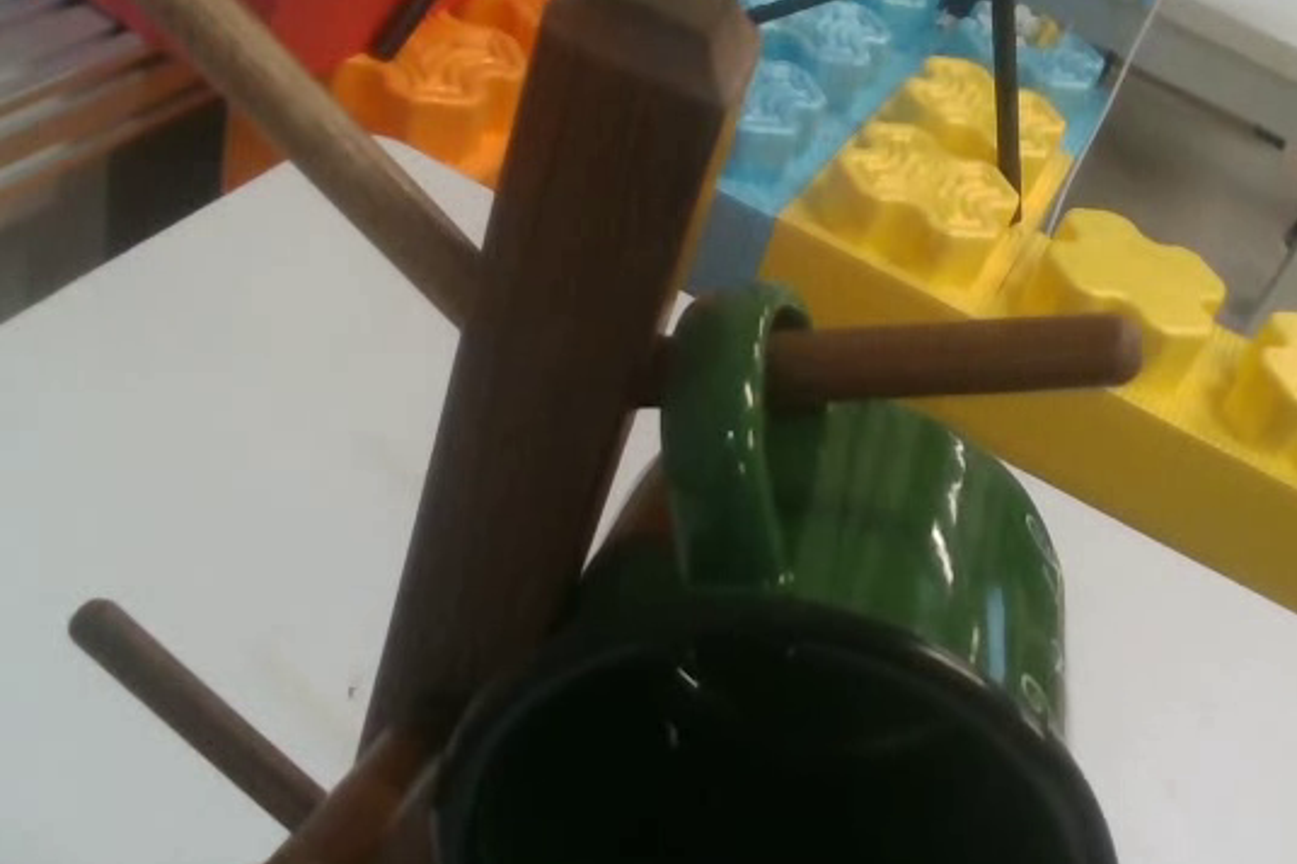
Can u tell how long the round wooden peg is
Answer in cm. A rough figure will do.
about 4 cm
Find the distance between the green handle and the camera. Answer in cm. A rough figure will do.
about 16 cm
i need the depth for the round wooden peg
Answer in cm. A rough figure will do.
about 16 cm
